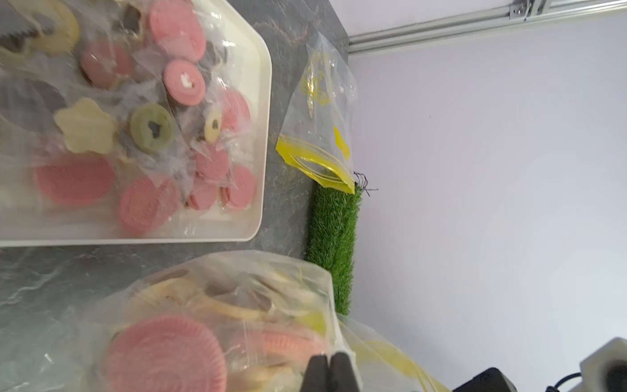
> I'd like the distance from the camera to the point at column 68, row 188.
Roughly 190mm.
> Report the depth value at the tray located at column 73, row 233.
Maybe 200mm.
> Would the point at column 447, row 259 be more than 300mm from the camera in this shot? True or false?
true
